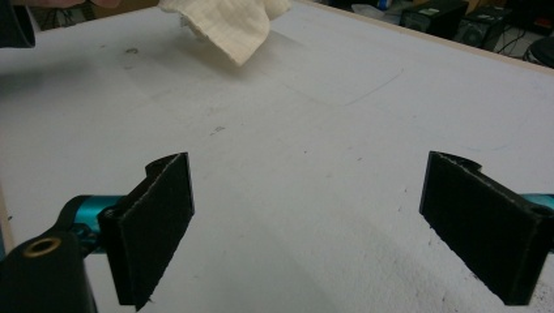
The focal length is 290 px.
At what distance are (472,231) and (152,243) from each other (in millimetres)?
87

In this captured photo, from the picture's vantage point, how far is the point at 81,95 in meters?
0.313

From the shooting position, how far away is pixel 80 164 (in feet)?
0.755

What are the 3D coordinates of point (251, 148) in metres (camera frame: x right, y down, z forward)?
(-0.021, -0.007, 0.241)

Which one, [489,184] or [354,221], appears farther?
[354,221]

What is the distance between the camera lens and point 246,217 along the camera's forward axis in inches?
7.46

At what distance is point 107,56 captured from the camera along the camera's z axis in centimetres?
38.7

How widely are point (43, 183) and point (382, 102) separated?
306mm

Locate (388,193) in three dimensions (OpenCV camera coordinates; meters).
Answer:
(0.080, 0.027, 0.202)

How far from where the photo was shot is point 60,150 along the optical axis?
0.245 meters

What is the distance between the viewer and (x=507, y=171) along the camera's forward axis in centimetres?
21.6

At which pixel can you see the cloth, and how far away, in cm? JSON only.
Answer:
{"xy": [229, 22], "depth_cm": 32.5}

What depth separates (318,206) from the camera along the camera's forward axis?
0.194m

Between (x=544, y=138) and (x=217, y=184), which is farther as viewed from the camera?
(x=544, y=138)

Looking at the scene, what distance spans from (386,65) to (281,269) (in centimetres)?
29.1

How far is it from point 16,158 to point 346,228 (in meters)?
0.275

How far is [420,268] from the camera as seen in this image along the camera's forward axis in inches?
6.35

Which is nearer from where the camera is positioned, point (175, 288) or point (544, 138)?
point (175, 288)
